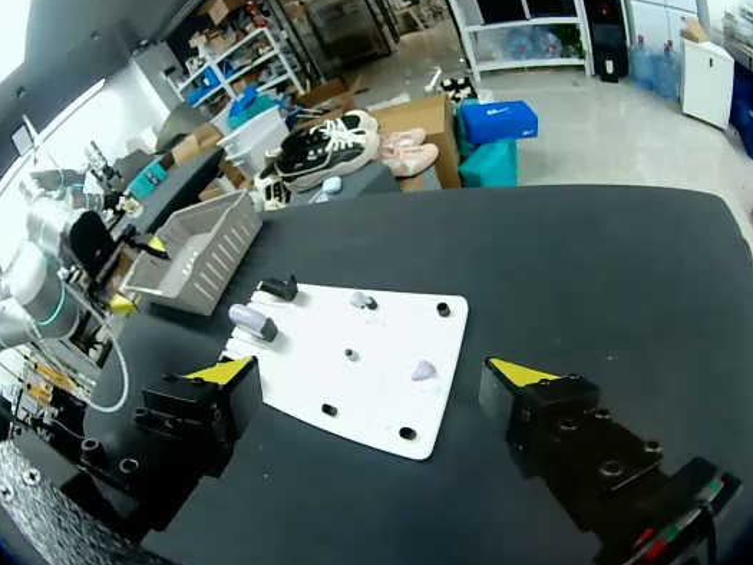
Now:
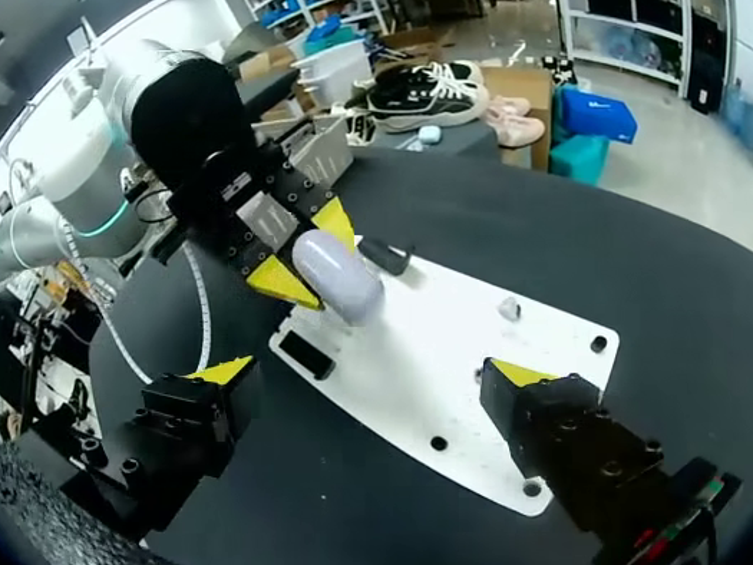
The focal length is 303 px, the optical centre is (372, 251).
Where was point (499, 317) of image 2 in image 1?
[359, 310]
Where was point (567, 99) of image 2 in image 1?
[465, 115]
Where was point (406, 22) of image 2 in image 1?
[319, 77]
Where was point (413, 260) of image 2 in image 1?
[300, 287]
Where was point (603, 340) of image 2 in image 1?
[444, 305]
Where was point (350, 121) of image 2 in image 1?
[269, 188]
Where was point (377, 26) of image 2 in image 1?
[293, 87]
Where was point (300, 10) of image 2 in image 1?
[221, 85]
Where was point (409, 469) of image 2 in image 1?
[317, 437]
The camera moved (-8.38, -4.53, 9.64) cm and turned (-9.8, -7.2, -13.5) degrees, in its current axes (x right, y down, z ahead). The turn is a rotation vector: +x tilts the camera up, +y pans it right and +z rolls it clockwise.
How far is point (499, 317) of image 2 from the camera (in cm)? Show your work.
Same point in image 1: (359, 310)
Lens distortion: too large to triangulate
Estimated depth ≈ 23.4 cm
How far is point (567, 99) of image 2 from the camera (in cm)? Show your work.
Same point in image 1: (465, 115)
Lens distortion: too large to triangulate
Estimated depth ≈ 92.6 cm
